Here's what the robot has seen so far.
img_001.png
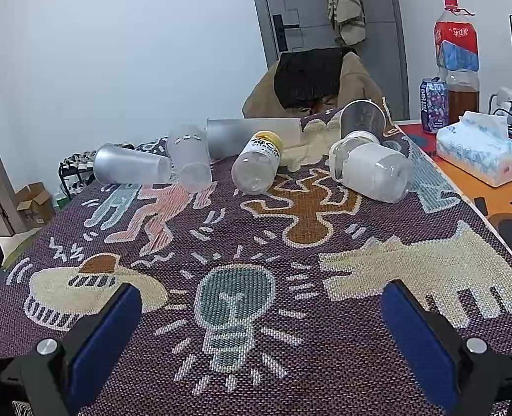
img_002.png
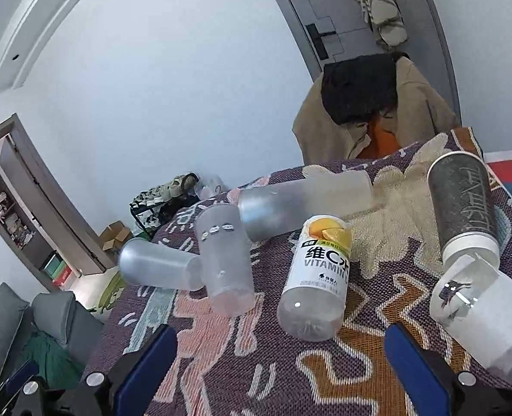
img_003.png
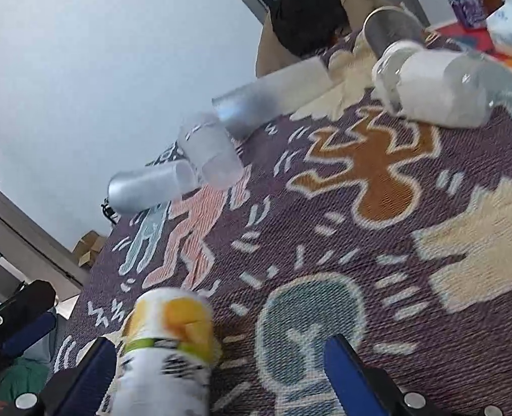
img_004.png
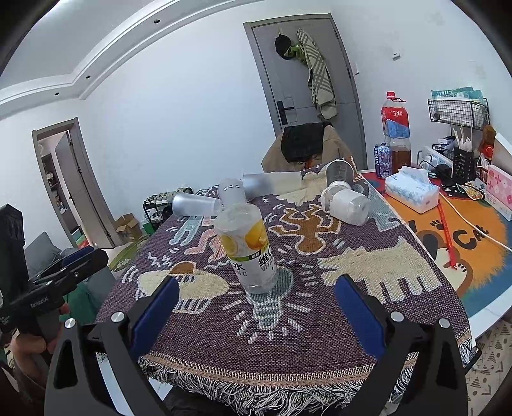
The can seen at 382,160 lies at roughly 51 centimetres from the camera.
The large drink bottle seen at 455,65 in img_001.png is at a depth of 48 centimetres.
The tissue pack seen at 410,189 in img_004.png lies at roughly 35 centimetres from the camera.
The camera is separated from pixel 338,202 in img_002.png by 36 centimetres.
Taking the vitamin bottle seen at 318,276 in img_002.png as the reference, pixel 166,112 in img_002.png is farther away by 151 centimetres.
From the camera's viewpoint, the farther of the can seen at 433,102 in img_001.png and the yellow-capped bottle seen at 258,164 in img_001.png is the can.
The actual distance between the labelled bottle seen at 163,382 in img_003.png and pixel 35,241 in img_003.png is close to 299 centimetres.
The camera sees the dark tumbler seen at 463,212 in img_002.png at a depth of 20 centimetres.
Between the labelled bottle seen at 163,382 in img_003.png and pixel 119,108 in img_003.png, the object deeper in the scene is pixel 119,108 in img_003.png.
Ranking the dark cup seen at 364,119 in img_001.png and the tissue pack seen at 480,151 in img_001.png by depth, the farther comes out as the dark cup.
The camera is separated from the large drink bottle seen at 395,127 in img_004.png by 47 centimetres.
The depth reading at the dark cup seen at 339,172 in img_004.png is 47 centimetres.
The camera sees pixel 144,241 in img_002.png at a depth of 43 centimetres.
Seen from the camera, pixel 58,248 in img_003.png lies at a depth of 248 centimetres.
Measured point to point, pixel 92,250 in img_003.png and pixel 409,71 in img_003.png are 280 centimetres apart.
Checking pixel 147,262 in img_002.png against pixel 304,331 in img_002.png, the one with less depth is pixel 304,331 in img_002.png.
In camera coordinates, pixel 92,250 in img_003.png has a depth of 248 centimetres.
